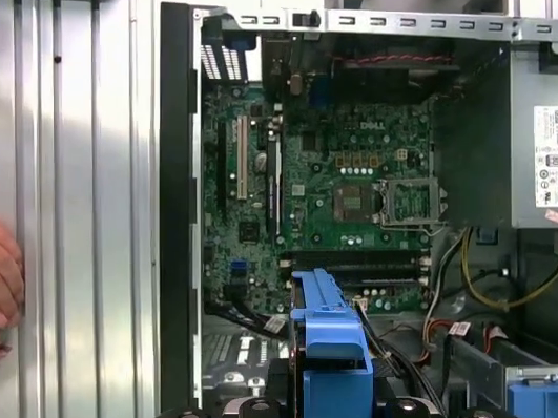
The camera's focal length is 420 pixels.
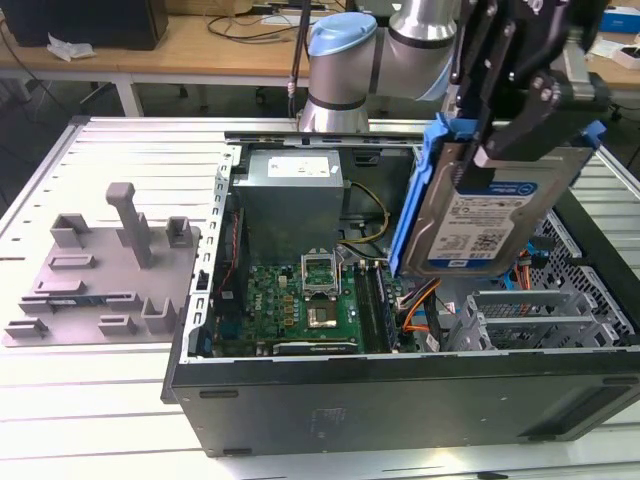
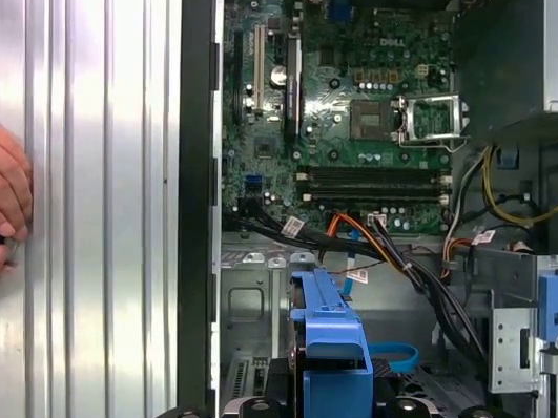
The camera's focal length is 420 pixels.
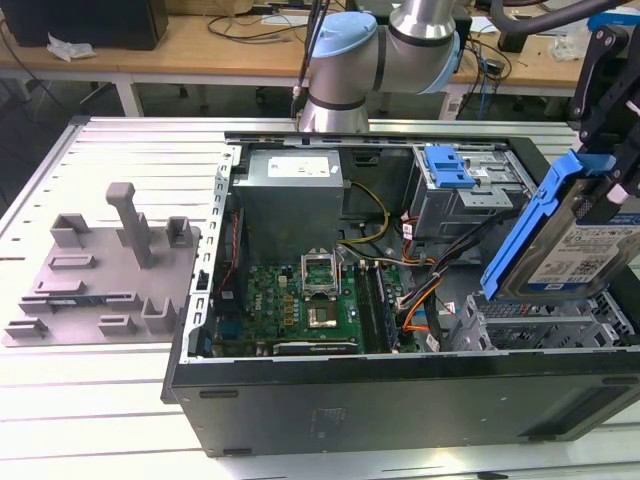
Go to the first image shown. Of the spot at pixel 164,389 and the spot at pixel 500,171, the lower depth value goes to the spot at pixel 164,389.
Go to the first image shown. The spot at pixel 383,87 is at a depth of 14.0 inches.
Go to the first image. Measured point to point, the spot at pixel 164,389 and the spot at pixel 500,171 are 11.8 inches apart.
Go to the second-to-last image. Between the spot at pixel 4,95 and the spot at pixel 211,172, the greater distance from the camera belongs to the spot at pixel 4,95.
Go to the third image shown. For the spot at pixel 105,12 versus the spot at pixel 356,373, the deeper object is the spot at pixel 105,12.
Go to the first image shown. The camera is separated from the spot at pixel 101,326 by 17.9 inches.
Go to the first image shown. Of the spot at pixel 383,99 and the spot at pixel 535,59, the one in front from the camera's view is the spot at pixel 535,59.
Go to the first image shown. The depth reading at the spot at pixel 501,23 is 11.7 inches.
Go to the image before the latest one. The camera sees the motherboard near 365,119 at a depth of 17.1 inches.
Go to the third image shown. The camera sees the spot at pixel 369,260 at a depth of 15.3 inches.
